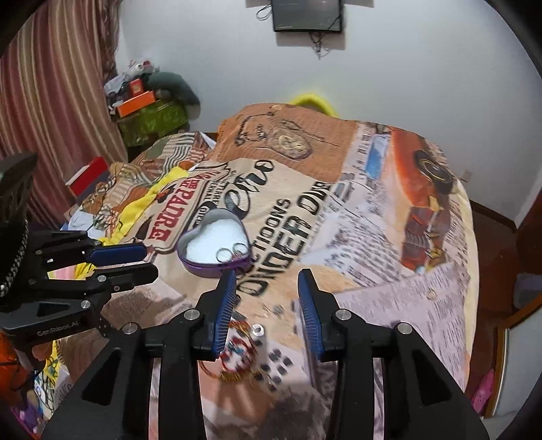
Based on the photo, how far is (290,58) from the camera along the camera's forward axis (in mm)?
986

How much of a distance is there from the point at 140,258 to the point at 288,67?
1361mm

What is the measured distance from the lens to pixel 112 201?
0.707 m

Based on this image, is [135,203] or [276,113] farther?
[276,113]

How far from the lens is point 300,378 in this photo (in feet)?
0.501

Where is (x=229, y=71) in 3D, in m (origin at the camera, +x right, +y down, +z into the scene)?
(-0.246, -1.071, 1.174)

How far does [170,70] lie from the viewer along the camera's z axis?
4.144ft

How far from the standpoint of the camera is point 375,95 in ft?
3.109

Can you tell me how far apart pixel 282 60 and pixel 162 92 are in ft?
2.895

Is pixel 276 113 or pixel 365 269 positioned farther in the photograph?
pixel 276 113

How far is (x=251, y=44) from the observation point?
97.8 cm

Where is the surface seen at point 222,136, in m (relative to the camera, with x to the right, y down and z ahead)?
(-0.131, -0.272, 0.599)

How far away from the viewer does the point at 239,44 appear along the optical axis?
995mm

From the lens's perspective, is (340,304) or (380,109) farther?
(380,109)

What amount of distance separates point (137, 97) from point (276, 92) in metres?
0.967

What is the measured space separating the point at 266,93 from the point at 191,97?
61.0 centimetres

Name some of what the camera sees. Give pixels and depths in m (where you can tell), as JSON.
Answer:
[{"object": "striped curtain", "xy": [50, 101]}, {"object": "small silver ring", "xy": [257, 330]}, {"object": "red beaded bracelet", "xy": [236, 352]}, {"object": "bedspread", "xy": [372, 237], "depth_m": 0.291}, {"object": "purple heart-shaped tin", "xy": [206, 237], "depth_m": 0.291}]

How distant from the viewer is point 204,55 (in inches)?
43.75
